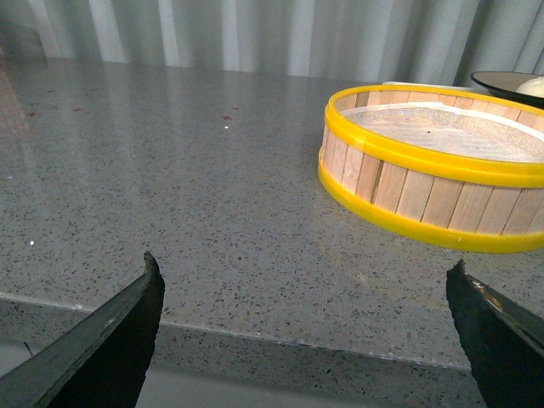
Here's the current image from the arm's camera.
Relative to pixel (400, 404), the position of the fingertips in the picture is higher.
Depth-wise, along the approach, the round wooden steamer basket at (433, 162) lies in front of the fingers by 12.3 cm.
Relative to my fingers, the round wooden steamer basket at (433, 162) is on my right.
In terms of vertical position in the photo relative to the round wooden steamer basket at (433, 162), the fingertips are further down.
